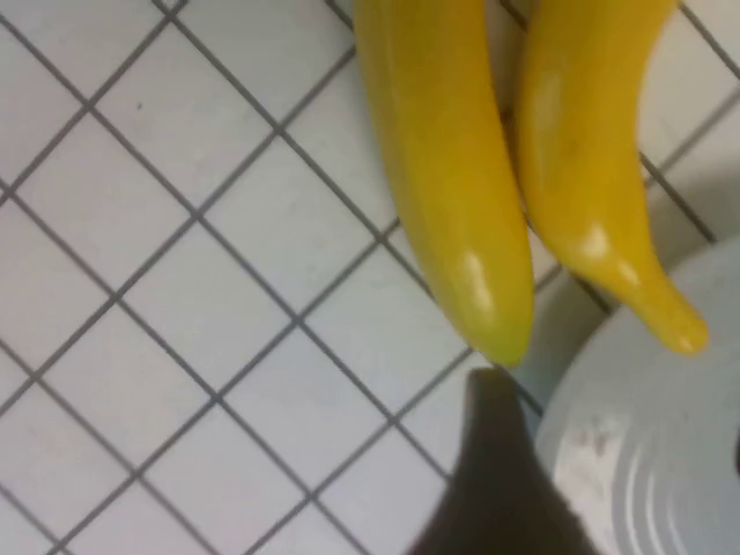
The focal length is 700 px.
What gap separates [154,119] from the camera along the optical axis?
0.773 ft

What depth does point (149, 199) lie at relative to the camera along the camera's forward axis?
0.784ft

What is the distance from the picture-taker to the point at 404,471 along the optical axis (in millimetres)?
250

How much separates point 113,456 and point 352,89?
15.2cm

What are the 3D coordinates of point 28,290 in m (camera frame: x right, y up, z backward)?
(-0.116, 0.001, -0.243)

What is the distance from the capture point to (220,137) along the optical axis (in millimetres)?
236

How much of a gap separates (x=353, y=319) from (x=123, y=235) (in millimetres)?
84

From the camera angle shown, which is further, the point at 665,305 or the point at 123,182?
the point at 123,182

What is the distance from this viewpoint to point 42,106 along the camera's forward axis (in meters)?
0.235

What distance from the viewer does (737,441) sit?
0.114 meters

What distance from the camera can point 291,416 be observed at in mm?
248

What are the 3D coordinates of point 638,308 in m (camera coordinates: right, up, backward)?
(0.080, -0.005, -0.207)

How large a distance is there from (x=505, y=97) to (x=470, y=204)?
0.052m

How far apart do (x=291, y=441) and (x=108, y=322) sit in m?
0.076

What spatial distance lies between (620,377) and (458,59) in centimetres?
12.1

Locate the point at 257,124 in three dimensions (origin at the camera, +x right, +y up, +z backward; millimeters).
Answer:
(-37, 56, -235)

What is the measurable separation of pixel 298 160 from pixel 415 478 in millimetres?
119

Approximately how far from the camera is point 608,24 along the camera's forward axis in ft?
0.629

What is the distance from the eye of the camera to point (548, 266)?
24.0cm

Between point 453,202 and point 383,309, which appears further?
point 383,309

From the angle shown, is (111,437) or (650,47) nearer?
(650,47)
